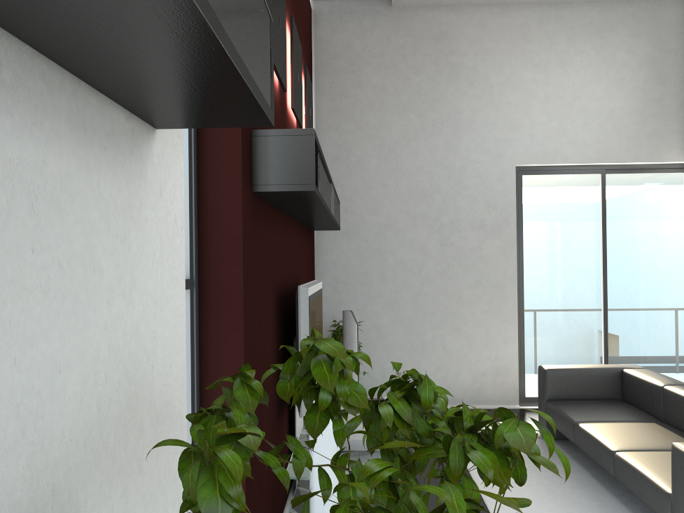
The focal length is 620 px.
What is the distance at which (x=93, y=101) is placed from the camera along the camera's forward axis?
1.22 metres

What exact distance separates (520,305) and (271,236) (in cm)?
420

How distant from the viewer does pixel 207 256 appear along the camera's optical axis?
8.99 ft

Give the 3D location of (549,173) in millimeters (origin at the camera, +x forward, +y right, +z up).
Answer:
(7009, 2330, 937)

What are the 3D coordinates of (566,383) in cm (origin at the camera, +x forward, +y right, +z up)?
(557, 201, -113)

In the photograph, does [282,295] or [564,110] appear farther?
[564,110]

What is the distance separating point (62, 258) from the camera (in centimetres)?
108

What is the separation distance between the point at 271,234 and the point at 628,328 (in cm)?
504

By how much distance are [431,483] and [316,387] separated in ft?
12.3

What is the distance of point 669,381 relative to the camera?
493 cm

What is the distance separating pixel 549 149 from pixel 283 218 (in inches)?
154

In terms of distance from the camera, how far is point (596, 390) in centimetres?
556

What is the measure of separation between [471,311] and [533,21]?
330 centimetres

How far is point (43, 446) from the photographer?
1008mm

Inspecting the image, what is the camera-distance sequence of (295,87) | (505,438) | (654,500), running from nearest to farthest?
1. (505,438)
2. (654,500)
3. (295,87)

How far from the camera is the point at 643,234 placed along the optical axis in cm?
700

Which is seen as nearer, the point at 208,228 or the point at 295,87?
the point at 208,228

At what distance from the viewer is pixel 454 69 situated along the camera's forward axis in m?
6.96

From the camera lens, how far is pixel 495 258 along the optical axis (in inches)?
272

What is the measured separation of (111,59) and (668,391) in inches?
191

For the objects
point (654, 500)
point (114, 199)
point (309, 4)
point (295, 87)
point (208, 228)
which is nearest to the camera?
point (114, 199)

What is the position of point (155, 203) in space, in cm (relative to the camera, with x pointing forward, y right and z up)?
(158, -47, 14)

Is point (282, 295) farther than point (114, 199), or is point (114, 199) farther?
point (282, 295)
